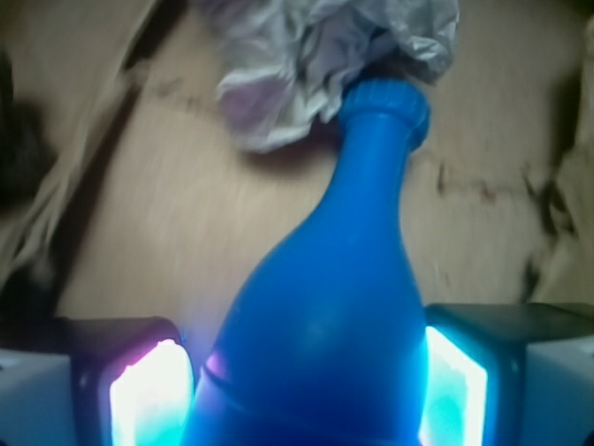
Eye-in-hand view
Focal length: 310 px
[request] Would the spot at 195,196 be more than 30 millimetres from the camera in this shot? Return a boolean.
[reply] True
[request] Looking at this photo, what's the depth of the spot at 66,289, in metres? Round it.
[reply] Depth: 0.06 metres.
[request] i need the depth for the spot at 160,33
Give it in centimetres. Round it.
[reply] I'd say 8 centimetres.
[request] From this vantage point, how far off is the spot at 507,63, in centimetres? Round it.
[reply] 8 centimetres from the camera.
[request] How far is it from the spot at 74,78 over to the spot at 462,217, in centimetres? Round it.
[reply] They're about 10 centimetres apart.
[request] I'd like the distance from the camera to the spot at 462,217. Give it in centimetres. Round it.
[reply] The camera is 7 centimetres from the spot at 462,217.
